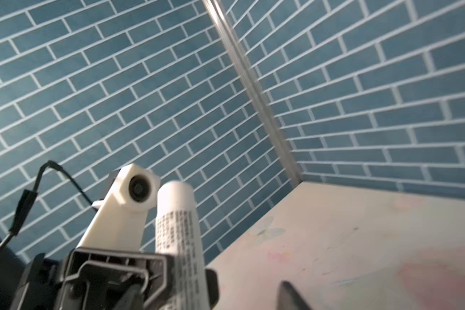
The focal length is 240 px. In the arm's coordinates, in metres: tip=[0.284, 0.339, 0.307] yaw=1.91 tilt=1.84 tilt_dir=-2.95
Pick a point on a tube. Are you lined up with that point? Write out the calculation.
Tube: at (181, 267)
Where the gripper would land if it went straight down: below the image
Error right in the image: about -0.011 m
Error up in the image: about 0.023 m
Image right, in the arm's axes = (cos(yaw), sin(yaw)) = (cos(1.91), sin(1.91)) = (-0.333, 0.943)
Image up, in the arm's axes = (-sin(yaw), cos(yaw)) = (-0.943, -0.333)
Move = error right * image right + error up * image up = -0.011 * (-0.333, 0.943) + 0.023 * (-0.943, -0.333) = (-0.018, -0.018) m
Target = tip + move = (0.284, 0.339) + (-0.018, -0.018) = (0.266, 0.321) m
Distance to move = sqrt((-0.018)^2 + (-0.018)^2) = 0.025 m
Lined up (within 0.02 m)? 0.025 >= 0.02, so no
